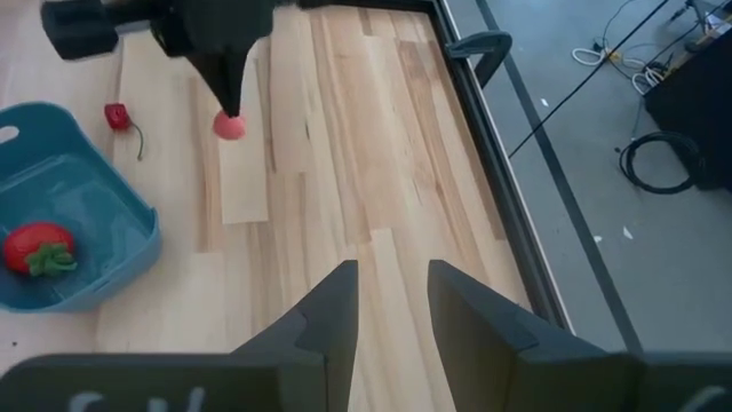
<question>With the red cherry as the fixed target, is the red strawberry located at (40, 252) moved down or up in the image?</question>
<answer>up</answer>
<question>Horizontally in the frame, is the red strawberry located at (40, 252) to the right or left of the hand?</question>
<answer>left</answer>
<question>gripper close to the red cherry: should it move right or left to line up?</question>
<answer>left</answer>
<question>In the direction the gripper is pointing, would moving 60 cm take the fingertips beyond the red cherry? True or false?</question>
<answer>true</answer>
